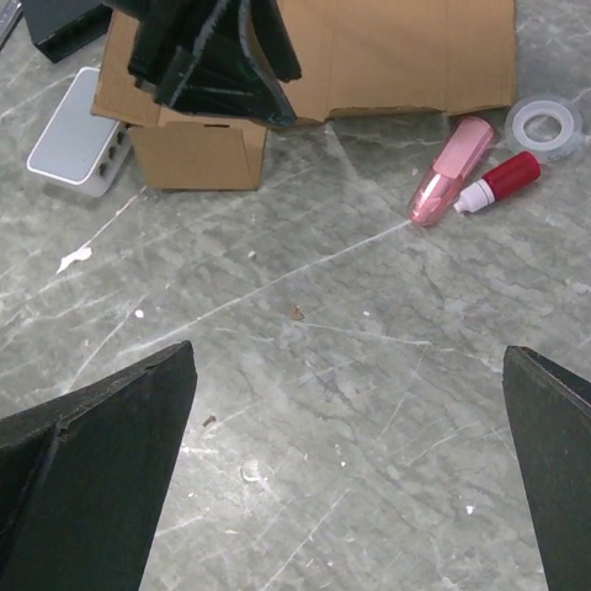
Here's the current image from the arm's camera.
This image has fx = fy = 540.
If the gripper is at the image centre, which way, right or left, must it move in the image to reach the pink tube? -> right
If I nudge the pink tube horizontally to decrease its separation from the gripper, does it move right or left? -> left
